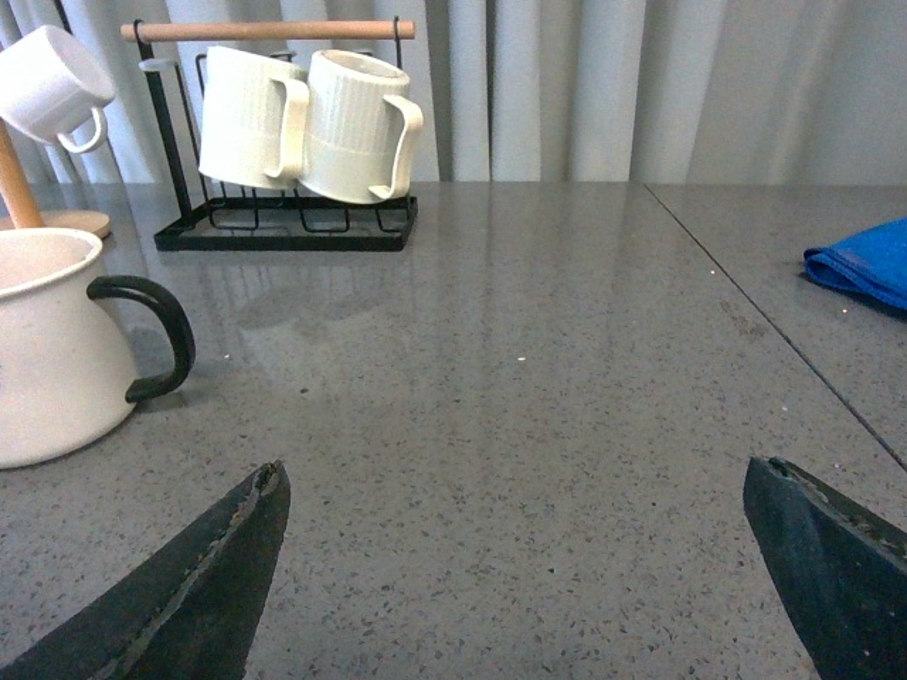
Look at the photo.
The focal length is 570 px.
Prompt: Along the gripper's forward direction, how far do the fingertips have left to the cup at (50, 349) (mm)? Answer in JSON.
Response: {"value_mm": 128}

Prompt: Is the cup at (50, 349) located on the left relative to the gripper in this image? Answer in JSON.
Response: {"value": true}

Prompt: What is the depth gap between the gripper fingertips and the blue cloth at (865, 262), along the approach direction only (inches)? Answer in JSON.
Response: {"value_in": 11.8}

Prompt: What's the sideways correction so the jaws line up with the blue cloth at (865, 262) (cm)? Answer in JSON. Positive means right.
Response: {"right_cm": 28.3}

